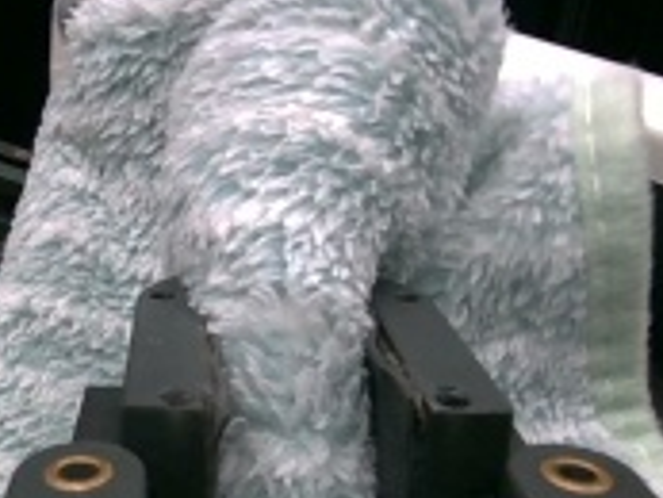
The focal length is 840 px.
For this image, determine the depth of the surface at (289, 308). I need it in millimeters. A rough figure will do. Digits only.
86

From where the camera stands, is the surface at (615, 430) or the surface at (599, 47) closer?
surface at (615, 430)

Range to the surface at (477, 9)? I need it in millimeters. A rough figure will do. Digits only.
116

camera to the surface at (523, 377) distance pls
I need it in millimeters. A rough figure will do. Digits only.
124

